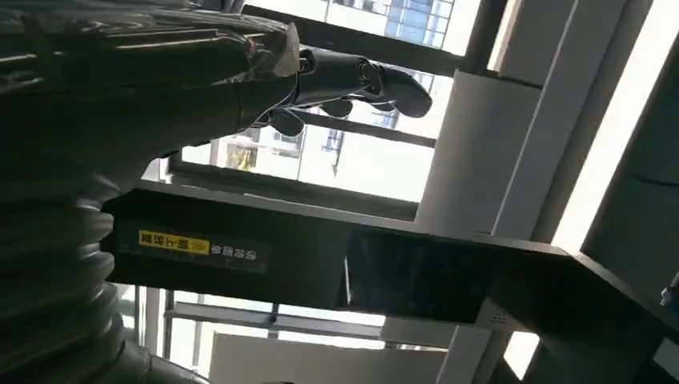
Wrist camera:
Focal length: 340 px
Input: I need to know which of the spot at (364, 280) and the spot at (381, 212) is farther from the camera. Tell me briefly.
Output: That would be the spot at (381, 212).
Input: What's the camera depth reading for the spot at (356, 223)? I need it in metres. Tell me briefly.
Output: I'd say 0.468 m.
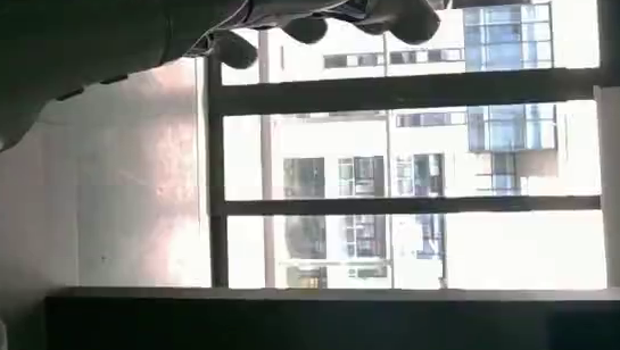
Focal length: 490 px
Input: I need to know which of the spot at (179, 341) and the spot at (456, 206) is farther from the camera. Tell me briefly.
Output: That would be the spot at (456, 206).
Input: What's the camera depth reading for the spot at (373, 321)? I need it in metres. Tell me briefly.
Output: I'd say 0.371 m.
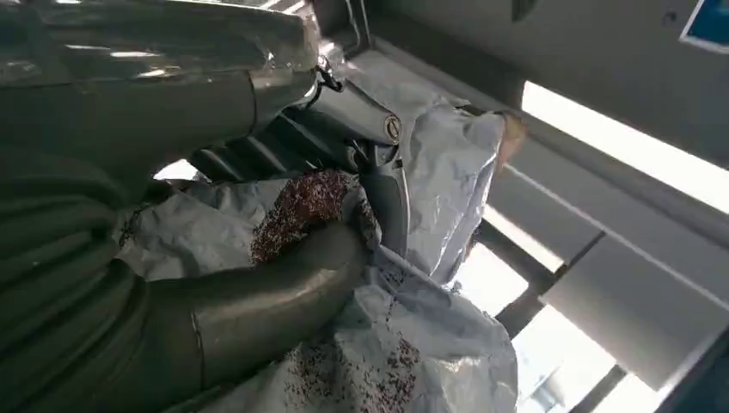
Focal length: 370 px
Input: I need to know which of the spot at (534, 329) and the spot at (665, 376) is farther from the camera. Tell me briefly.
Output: That would be the spot at (534, 329).
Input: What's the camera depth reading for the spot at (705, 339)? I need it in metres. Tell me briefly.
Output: I'd say 1.397 m.
